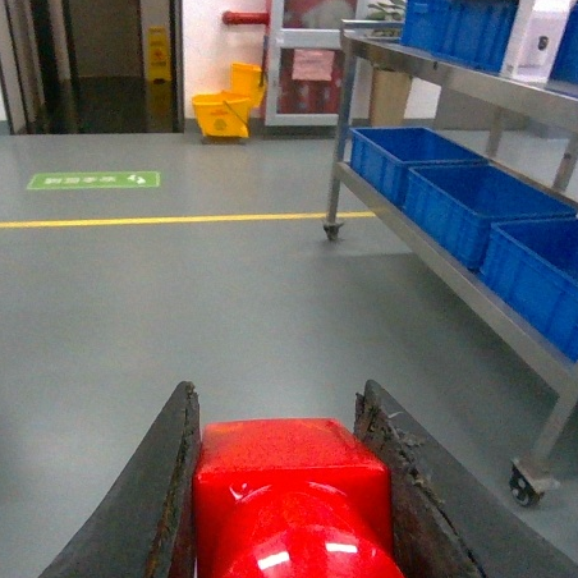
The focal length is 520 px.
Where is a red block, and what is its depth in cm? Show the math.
Position in the image: (293, 499)
Opposite edges: (195, 503), (390, 503)
Span in the image = 390 - 195 = 195 px
True span ≈ 3.1 cm
Depth = focal length · true span / span in the image = 520 · 3.1 / 195 = 8.3 cm
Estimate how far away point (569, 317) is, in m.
1.11
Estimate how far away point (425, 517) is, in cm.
7.1
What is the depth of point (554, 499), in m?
1.27
